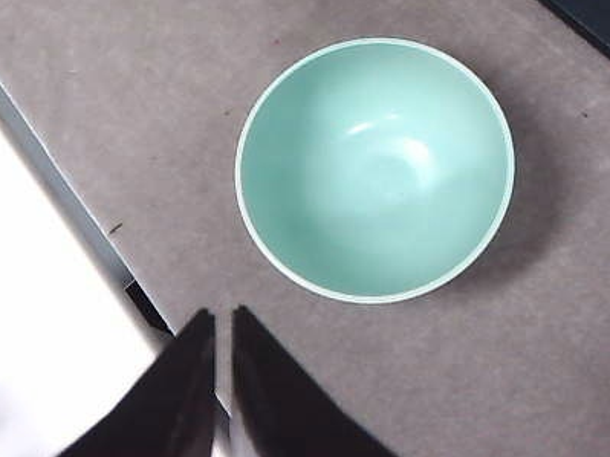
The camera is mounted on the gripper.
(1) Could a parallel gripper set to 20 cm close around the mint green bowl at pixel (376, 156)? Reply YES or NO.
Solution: YES
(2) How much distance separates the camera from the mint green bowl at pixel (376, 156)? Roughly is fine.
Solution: The mint green bowl at pixel (376, 156) appears at a camera distance of 14 in.
